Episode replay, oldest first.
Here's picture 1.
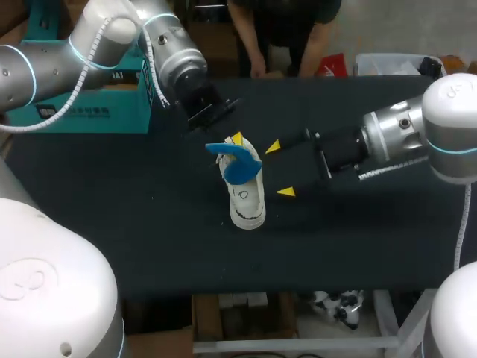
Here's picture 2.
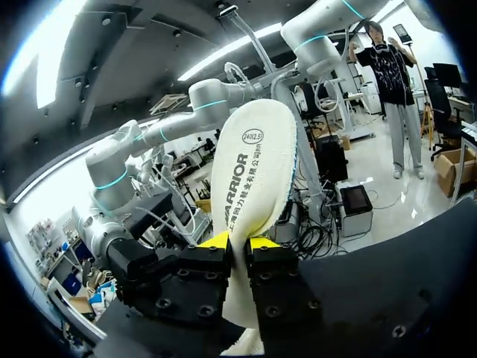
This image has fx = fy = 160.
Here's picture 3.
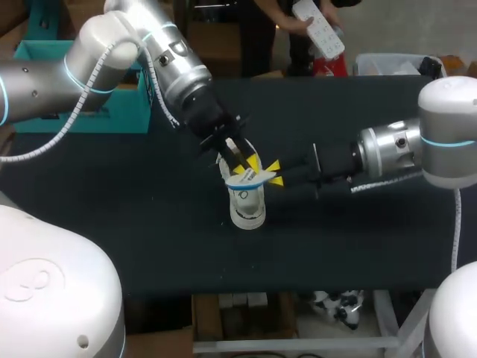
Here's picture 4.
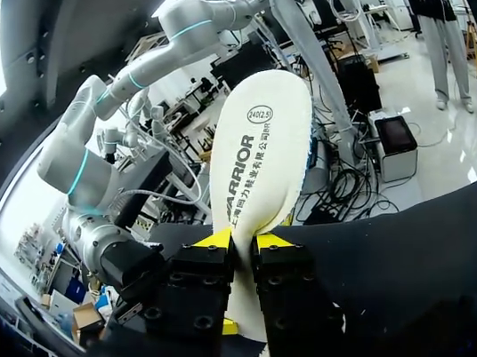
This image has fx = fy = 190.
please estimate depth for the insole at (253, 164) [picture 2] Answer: About 0.10 m.
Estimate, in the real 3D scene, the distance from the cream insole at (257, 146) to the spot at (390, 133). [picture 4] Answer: About 1.03 m.
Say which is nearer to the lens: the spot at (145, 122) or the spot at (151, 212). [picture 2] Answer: The spot at (151, 212).
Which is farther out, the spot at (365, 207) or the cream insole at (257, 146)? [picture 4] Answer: The spot at (365, 207).
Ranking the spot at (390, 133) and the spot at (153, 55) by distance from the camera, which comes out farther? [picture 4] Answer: The spot at (390, 133).
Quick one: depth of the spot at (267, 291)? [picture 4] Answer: About 0.06 m.
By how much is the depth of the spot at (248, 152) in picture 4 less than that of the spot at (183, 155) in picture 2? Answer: 5.70 m.
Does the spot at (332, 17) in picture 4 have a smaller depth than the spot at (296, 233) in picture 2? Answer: Yes.
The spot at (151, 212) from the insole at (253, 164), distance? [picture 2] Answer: About 1.31 m.
